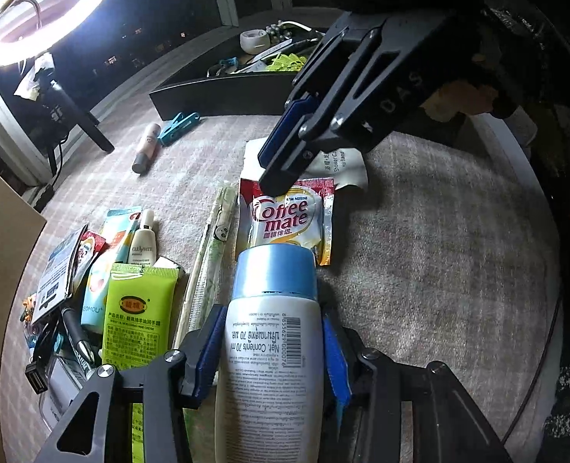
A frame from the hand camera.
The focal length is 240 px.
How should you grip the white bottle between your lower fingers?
Close the fingers evenly on both sides of its body with gentle pressure, so it neither slips nor gets squeezed.
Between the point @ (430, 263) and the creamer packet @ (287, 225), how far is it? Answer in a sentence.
In the real scene, the creamer packet @ (287, 225) and the point @ (430, 263) are separated by 3.7 in, point to point.
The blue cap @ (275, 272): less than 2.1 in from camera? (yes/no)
No.
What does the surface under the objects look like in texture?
It looks like grey woven fabric with a faint, uneven pattern of lighter and darker patches.
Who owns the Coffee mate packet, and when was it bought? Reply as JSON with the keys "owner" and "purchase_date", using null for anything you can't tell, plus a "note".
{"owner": null, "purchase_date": null, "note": "The photo doesn't show who owns the packet or when it was bought."}
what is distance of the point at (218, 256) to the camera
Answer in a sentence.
The estimated depth of the point at (218, 256) from the camera is 5.5 in.
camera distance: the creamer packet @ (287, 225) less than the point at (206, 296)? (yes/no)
No.
